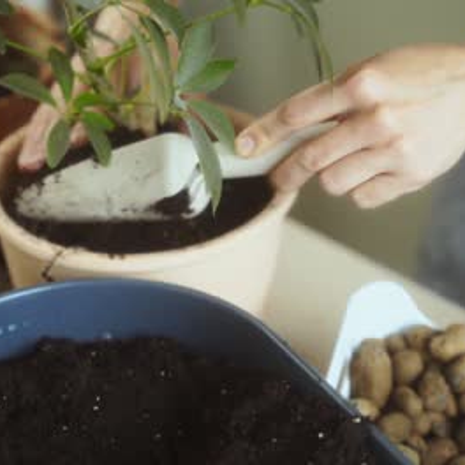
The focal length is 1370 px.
**The terracotta pot at (189, 265) and the white plastic scoop at (143, 180): distance?**
Roughly 6 centimetres in a straight line.

**What distance is pixel (7, 191) from the camera at?**
About 84 centimetres from the camera.

**Estimate the distance from the camera to the white plastic scoop at (143, 180).**
Approximately 81 centimetres.

